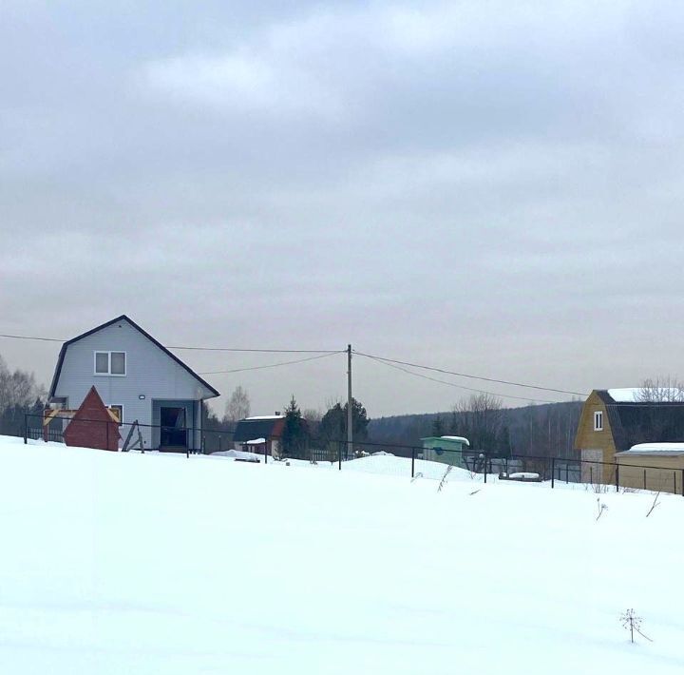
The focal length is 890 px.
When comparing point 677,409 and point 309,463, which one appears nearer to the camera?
point 309,463

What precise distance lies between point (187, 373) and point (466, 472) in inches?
588

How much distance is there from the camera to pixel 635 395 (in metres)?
51.1

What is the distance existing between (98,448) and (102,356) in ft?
41.8

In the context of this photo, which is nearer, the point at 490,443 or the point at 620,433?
the point at 620,433

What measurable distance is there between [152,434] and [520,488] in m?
23.3

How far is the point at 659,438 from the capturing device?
48.2 metres

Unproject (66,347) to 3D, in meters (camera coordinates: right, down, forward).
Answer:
(-13.28, 0.48, 42.75)

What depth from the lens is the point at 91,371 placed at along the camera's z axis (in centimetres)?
4306

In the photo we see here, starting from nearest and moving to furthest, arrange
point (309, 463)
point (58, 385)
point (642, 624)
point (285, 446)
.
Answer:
1. point (642, 624)
2. point (309, 463)
3. point (58, 385)
4. point (285, 446)

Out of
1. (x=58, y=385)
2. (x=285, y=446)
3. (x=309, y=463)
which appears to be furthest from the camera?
(x=285, y=446)

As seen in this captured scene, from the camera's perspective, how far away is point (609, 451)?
48.7m

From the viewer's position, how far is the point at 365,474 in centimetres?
2522

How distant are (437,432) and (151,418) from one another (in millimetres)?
37678

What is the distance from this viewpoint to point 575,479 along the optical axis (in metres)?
52.2

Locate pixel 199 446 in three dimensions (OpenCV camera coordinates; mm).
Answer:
(-7203, 5517, 45062)

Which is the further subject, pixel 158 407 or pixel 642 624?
pixel 158 407

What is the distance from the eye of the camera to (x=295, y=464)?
117ft

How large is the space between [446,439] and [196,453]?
14.1 meters

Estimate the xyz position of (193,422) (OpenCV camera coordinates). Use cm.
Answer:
(-761, 435, 4550)

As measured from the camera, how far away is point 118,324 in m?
43.6

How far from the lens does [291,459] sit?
42344mm

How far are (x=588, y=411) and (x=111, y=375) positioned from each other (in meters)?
27.4
